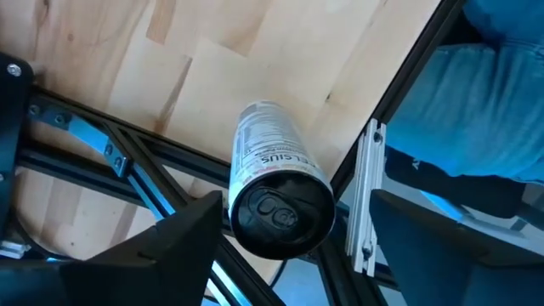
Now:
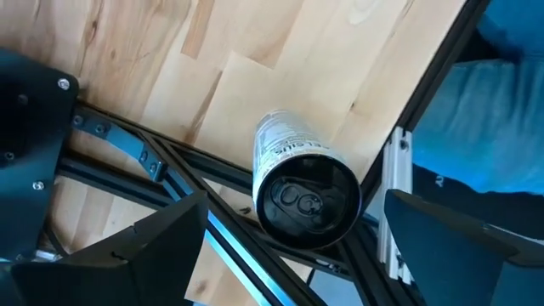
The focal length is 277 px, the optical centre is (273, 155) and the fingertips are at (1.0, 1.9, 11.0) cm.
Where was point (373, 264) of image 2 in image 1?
[340, 259]
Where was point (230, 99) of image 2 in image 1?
[202, 87]
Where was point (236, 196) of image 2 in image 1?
[209, 187]
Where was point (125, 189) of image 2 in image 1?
[94, 181]
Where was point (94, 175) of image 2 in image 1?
[59, 167]
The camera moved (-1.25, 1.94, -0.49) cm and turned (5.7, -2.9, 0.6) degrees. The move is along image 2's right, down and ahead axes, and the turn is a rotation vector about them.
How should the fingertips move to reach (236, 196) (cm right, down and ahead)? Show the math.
Same point in image 1: (209, 187)
Lens distortion: small
With the camera's turn undone = (209, 187) rotated by (-5.7, 2.9, -0.6) degrees = (223, 215)
Shift in y = 215 - 196 = 19 px
Pixels from centre = 215 - 155 = 60 px
Depth = (focal length × move down - pixels from centre × move ahead) / shift = (277 × 1.94 - 60 × (-0.49)) / 19 = (537.38 - (-29.4)) / 19 = 566.78 / 19 = 29.8 cm
Right of the camera = (x - centre x) × depth / focal length = (236 - 273) × 29.8 / 277 = -4.0 cm
Down from the camera = (y - centre y) × depth / focal length = (196 - 155) × 29.8 / 277 = 4.4 cm
Offset = (right, down, depth) - fingertips = (-4.0, 4.4, 29.8) - (1.0, 1.9, 11.0) = (-5.0, 2.5, 18.8) cm
Between the fingers? no
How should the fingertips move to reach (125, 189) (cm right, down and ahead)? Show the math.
Same point in image 1: (94, 181)
Lens distortion: small
With the camera's turn undone = (94, 181) rotated by (-5.7, 2.9, -0.6) degrees = (111, 210)
Shift in y = 210 - 189 = 21 px
Pixels from centre = 210 - 155 = 55 px
Depth = (focal length × move down - pixels from centre × move ahead) / shift = (277 × 1.94 - 55 × (-0.49)) / 21 = (537.38 - (-26.95)) / 21 = 564.33 / 21 = 26.9 cm
Right of the camera ≈ -14.6 cm
Down from the camera ≈ 3.4 cm
Offset = (right, down, depth) - fingertips = (-14.6, 3.4, 26.9) - (1.0, 1.9, 11.0) = (-15.6, 1.5, 15.9) cm
Between the fingers? no
